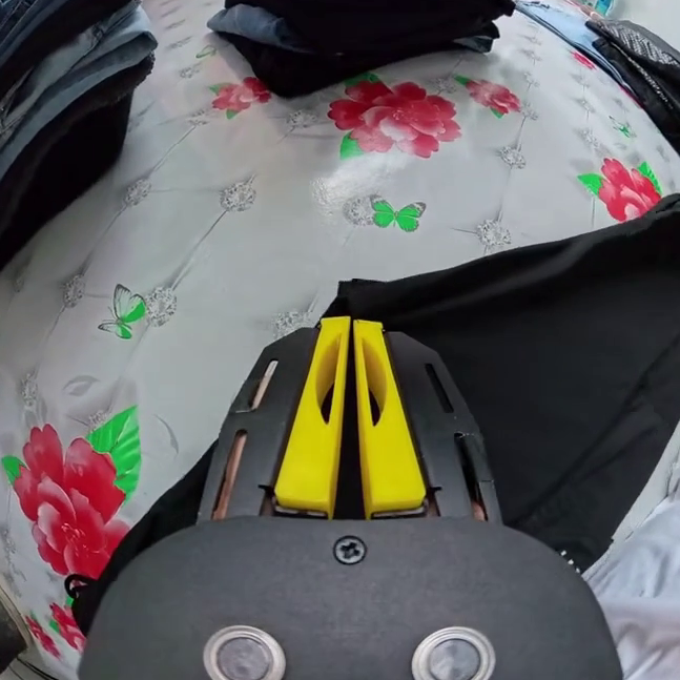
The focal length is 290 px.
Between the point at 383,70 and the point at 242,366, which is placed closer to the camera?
the point at 242,366

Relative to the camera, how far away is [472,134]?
0.914 ft

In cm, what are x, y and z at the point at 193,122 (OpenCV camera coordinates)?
(-18.8, -26.7, 28.2)

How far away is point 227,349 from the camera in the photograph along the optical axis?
0.761ft

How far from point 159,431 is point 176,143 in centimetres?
31.8

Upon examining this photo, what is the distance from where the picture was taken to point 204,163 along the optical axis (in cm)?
26.8

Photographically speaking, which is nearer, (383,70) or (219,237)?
(219,237)

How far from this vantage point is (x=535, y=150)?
0.910 ft

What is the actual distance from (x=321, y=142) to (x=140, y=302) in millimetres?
244

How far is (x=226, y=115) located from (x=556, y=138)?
0.45 meters

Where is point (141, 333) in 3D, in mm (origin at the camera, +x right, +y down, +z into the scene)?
(-179, -3, 233)

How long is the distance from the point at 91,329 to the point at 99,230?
0.12 metres

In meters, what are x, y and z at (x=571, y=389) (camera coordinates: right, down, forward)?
(0.202, 0.047, 0.209)

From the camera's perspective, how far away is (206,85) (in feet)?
0.98

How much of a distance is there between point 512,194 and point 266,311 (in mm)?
282

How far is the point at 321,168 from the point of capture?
0.870 feet

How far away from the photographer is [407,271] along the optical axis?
24.5 cm

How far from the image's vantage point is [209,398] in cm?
22.4

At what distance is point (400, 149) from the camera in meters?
0.27

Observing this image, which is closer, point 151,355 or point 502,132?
point 151,355

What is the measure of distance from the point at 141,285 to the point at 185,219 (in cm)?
7.7
